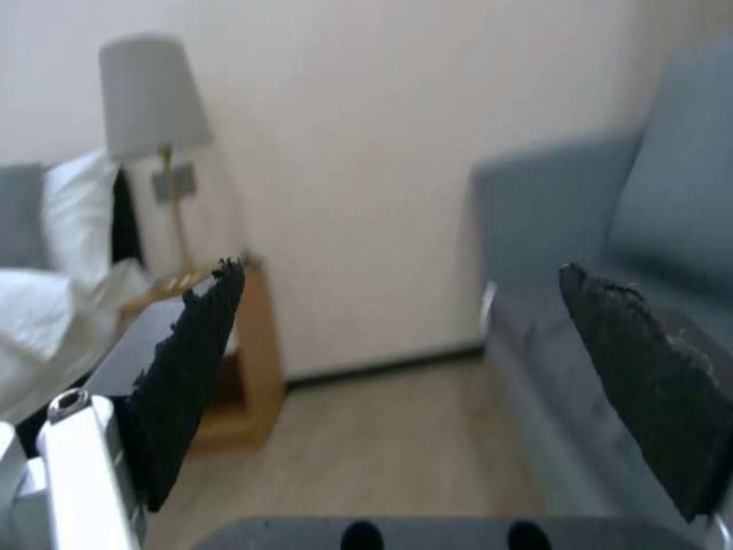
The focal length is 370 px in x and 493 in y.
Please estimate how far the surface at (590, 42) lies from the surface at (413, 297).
~0.90 m

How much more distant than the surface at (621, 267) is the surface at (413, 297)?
Just about 0.41 m.

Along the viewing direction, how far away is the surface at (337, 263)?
Roughly 1.46 m.

